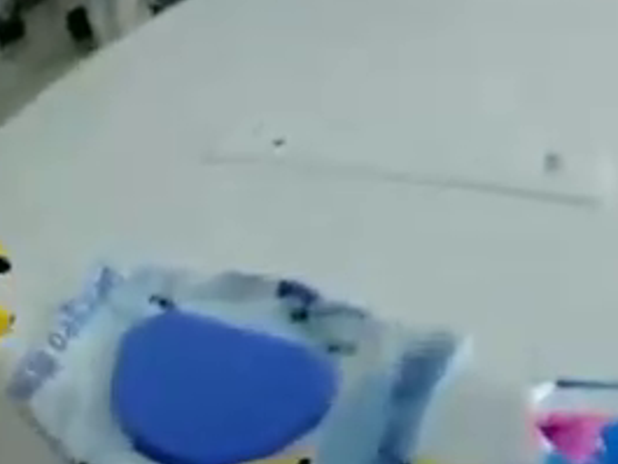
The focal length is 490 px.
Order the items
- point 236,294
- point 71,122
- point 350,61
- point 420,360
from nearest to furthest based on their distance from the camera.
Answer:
point 420,360, point 236,294, point 350,61, point 71,122

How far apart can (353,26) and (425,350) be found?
1.532ft

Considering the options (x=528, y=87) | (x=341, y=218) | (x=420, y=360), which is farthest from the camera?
(x=528, y=87)

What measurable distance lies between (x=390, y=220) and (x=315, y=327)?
0.285 ft

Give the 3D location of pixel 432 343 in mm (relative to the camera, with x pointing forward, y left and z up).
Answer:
(188, -49, -44)

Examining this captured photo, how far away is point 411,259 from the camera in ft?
0.828

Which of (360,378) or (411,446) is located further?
(360,378)

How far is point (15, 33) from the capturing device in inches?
161.53

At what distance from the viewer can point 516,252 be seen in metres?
0.239

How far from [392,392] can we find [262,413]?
5.3 cm

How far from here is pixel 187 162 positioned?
38.2 centimetres

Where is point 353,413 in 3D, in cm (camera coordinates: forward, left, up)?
(18.3, -1.7, -7.1)

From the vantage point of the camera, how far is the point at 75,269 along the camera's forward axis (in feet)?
1.013

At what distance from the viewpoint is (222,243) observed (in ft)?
0.968

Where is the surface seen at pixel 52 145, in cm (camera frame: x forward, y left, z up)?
(48.7, 28.3, 9.5)

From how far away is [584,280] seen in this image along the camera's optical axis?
215mm

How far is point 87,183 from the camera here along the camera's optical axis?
15.66 inches

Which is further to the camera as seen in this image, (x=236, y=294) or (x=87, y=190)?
(x=87, y=190)

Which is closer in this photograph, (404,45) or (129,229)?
(129,229)

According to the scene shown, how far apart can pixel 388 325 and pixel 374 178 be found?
0.128 metres

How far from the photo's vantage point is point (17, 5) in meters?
3.965

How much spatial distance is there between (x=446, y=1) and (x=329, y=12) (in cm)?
15.6

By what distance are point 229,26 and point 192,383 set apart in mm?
591
